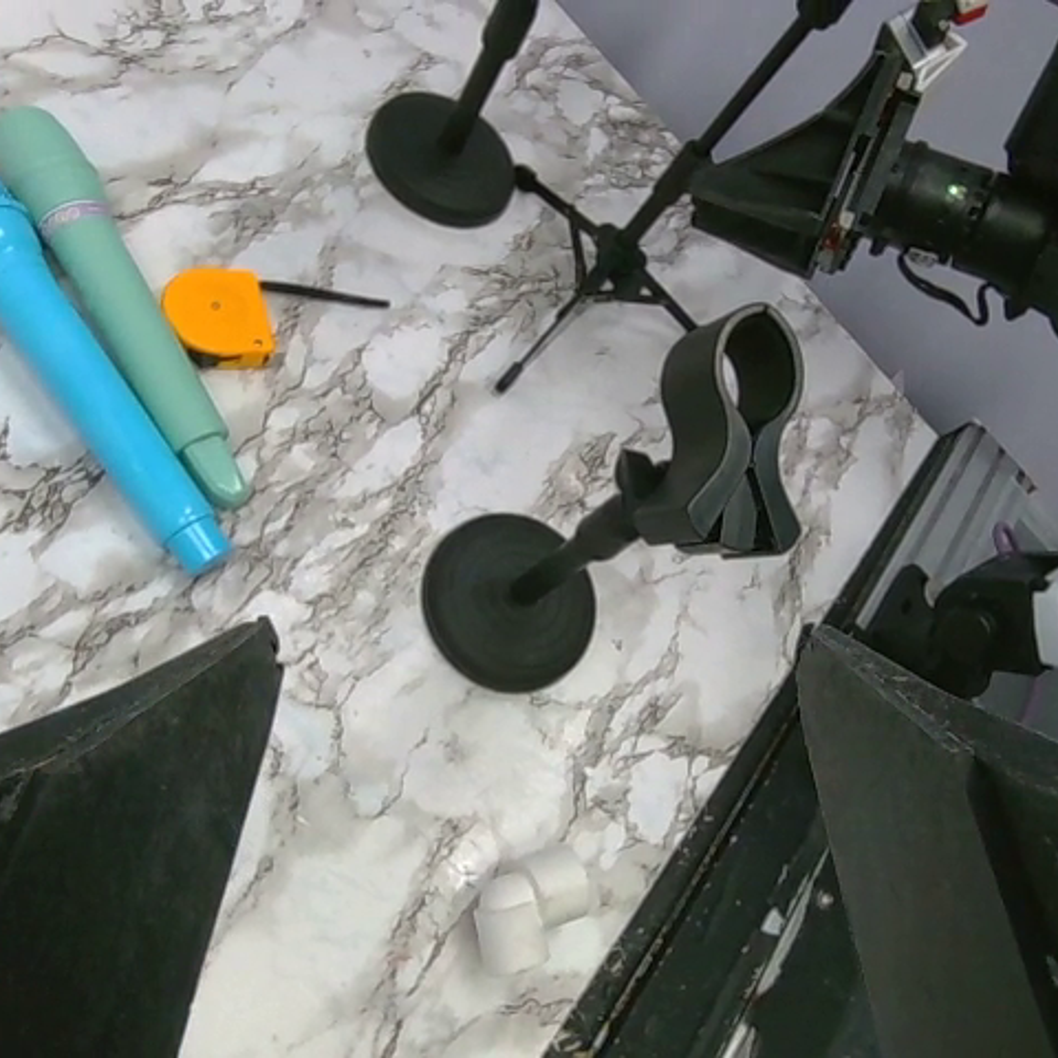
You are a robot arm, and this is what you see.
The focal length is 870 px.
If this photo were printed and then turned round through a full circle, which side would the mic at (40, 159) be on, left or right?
left
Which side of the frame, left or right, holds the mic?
left
